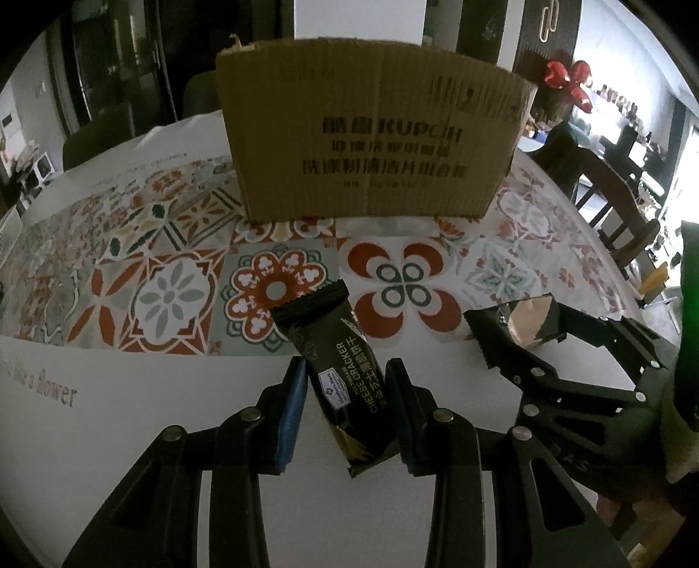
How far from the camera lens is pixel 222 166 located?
29.2cm

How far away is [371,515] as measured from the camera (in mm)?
107

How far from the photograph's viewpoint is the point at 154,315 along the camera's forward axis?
170 millimetres

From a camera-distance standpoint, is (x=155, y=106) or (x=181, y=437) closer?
(x=181, y=437)

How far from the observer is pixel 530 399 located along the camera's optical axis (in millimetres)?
98

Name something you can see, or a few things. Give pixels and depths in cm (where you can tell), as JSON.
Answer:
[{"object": "brown cardboard box", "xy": [371, 140], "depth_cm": 16.5}, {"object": "black cheese cracker packet", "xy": [344, 384], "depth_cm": 11.4}, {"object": "dark wooden chair", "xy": [611, 195]}, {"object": "round table", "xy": [131, 437]}, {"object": "red bow", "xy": [568, 82]}]

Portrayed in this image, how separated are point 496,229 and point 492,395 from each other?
6.62 inches

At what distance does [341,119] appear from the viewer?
5.88 inches

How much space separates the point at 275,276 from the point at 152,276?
0.12 meters

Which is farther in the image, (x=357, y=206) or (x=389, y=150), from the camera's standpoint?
(x=357, y=206)

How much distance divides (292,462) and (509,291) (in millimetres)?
200

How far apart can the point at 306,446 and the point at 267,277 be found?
120mm

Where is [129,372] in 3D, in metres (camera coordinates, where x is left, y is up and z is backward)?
(0.157, -0.055, -0.142)

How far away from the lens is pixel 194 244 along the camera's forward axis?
211 mm

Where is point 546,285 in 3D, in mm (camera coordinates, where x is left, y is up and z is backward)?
(-184, 11, -197)

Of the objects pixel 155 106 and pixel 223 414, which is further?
pixel 155 106

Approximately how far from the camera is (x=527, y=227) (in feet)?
0.80

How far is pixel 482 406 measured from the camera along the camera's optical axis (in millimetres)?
141
